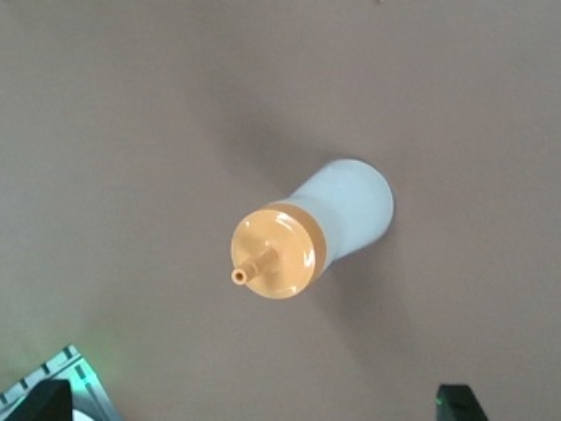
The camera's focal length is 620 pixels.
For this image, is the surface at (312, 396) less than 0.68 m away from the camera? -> yep
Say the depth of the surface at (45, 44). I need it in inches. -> From the lens, the surface at (45, 44) is about 23.5 in away.
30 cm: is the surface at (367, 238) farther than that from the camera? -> yep
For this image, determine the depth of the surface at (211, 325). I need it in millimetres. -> From where the picture was taken, the surface at (211, 325) is about 577 mm away.
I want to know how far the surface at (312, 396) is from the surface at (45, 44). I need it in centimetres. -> The distance from the surface at (312, 396) to the surface at (45, 44) is 41.3 cm.
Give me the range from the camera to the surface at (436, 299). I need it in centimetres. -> Relative to the camera, the surface at (436, 299) sits at a depth of 48.6 cm.
